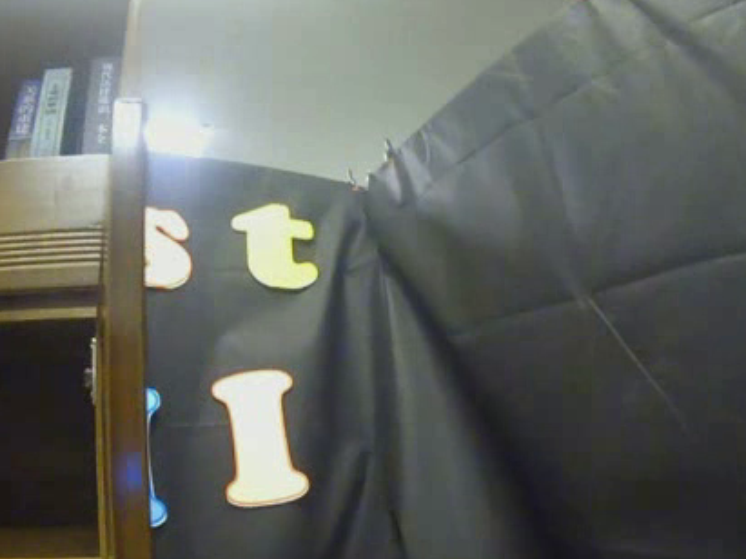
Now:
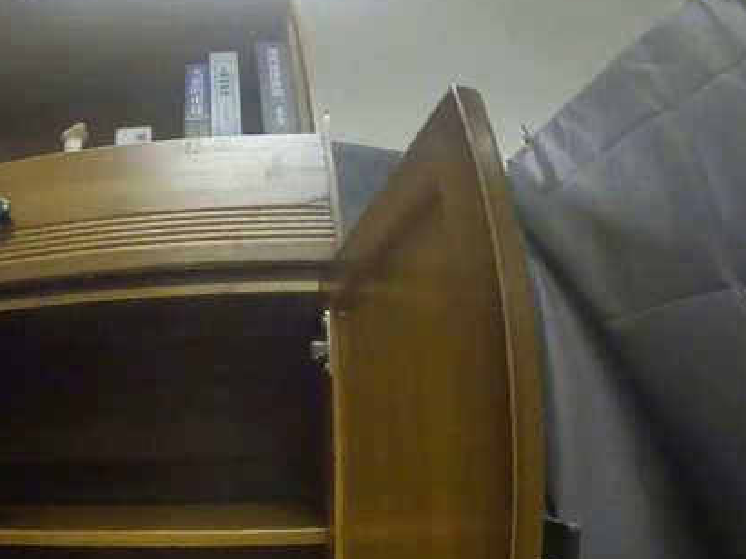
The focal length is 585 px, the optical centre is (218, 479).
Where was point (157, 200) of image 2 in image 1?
out of view
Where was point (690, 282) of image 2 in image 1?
[538, 294]
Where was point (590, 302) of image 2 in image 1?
[436, 317]
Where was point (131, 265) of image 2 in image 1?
out of view
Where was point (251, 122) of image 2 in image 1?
[70, 141]
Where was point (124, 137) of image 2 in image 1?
out of view
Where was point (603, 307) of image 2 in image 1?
[449, 322]
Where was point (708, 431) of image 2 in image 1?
[552, 445]
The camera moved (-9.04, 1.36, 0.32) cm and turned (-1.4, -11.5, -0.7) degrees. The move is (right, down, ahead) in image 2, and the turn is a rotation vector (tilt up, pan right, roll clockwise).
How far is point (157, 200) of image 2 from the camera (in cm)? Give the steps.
Match in image 1: out of view, so can't triangulate
Estimated depth: about 44.0 cm
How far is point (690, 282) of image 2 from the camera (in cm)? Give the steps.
Match in image 1: (538, 294)
Lens distortion: too large to triangulate
Estimated depth: about 61.6 cm
